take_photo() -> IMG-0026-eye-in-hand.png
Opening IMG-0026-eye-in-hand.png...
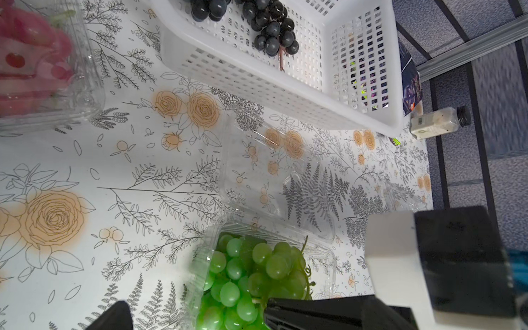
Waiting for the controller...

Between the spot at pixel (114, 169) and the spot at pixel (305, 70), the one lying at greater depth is the spot at pixel (305, 70).
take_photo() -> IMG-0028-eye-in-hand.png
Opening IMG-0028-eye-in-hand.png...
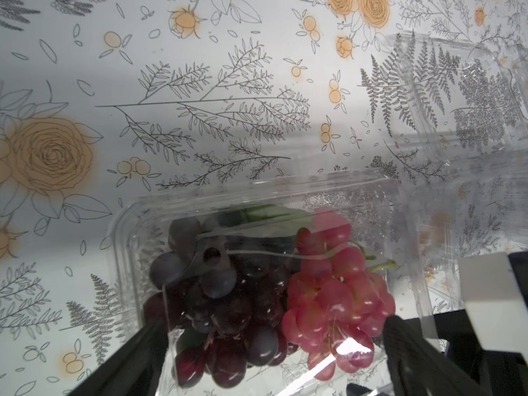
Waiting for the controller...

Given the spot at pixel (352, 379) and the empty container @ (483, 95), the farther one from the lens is the empty container @ (483, 95).
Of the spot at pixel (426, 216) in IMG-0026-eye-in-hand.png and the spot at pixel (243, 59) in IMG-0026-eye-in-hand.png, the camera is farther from the spot at pixel (243, 59) in IMG-0026-eye-in-hand.png.
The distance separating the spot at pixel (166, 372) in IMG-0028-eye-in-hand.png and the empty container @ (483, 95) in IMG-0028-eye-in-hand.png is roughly 443 mm.
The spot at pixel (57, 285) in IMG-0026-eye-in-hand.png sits 169 mm from the camera.
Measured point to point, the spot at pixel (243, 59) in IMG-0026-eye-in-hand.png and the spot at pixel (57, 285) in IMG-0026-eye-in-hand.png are 219 mm apart.
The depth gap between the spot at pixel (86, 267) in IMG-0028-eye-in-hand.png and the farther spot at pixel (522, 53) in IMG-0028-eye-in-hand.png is 160 mm.
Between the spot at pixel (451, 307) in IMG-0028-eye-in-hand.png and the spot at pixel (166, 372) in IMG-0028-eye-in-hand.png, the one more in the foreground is the spot at pixel (166, 372) in IMG-0028-eye-in-hand.png.
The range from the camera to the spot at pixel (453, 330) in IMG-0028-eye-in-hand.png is 163 mm.
